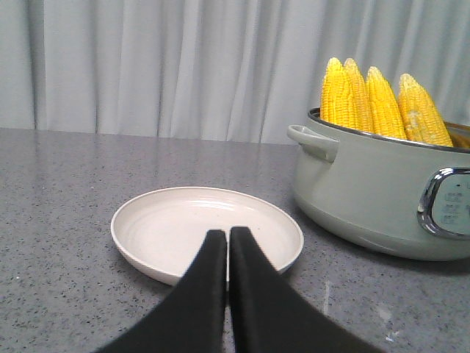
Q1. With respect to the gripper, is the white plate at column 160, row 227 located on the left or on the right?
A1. Left, judging by the image.

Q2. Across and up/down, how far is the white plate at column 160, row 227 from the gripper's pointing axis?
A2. It's 6.9 centimeters to the left and 14.3 centimeters down in the gripper's frame.

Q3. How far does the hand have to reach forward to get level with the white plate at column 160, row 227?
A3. Approx. 24.5 centimeters.

